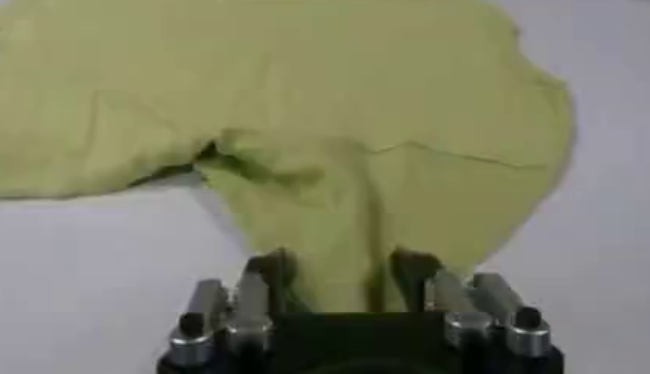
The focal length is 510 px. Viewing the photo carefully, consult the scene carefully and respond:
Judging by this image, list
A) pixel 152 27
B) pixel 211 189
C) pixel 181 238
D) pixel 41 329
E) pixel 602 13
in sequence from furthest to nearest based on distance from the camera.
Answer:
pixel 602 13
pixel 152 27
pixel 211 189
pixel 181 238
pixel 41 329

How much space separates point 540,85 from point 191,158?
0.773 ft

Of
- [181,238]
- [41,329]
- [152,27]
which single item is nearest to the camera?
[41,329]

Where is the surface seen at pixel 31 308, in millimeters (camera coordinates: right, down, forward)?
(-116, 48, 205)

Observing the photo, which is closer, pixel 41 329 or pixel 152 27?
pixel 41 329

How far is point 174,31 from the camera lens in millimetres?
401

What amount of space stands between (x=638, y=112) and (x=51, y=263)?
0.346 meters

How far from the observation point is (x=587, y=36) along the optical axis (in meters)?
0.417

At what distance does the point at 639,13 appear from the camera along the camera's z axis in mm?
460

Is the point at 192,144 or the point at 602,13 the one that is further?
the point at 602,13

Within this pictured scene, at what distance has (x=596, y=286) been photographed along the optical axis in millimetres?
216

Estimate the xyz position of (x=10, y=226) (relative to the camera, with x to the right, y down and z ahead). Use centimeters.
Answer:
(-14.6, 1.8, 23.8)

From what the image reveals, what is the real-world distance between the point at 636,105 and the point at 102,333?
1.102ft

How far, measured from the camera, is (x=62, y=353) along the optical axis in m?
0.191

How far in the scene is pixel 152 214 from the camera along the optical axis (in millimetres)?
246

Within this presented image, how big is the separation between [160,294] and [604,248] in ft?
0.644

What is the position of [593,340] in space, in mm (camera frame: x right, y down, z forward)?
(102, 58, 195)

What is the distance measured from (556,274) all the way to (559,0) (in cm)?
36.3

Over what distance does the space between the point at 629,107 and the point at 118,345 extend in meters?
0.327

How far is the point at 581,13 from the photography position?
1.500 feet

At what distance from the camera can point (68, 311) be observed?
20.5 cm

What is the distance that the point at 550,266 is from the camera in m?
0.224
